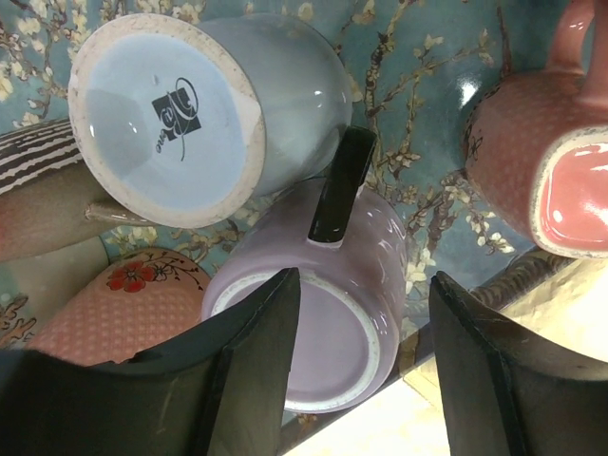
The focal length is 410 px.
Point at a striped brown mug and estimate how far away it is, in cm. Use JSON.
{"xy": [12, 203], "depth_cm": 17.1}
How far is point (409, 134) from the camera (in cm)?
21.1
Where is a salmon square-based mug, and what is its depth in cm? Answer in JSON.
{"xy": [582, 166], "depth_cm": 12.2}
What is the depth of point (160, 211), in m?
0.138
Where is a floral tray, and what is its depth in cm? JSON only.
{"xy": [417, 85], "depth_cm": 20.1}
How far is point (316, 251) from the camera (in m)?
0.151
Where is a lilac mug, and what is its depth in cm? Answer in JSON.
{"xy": [343, 332], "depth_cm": 15.7}
